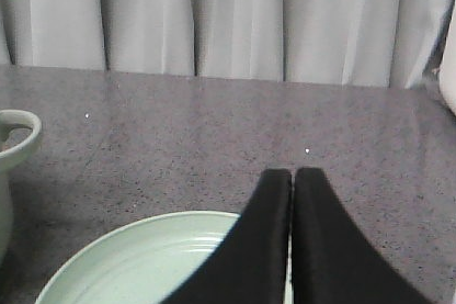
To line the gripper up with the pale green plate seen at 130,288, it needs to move 0.116 metres to the left.
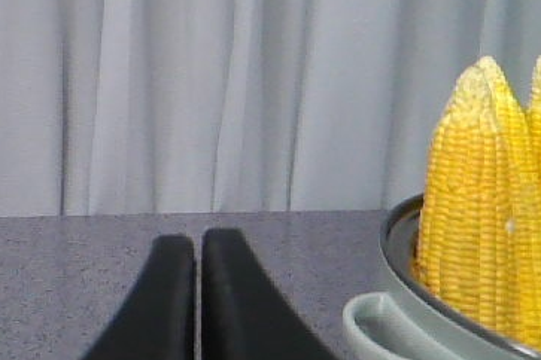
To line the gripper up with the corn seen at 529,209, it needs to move 0.192 metres to the right.
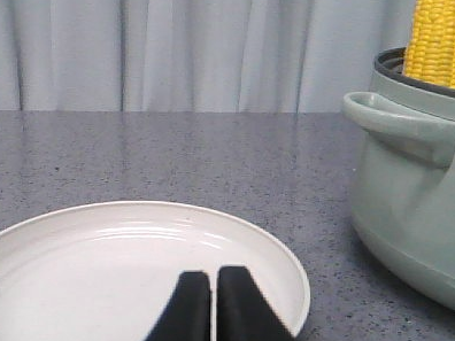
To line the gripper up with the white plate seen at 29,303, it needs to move 0.099 metres to the left.
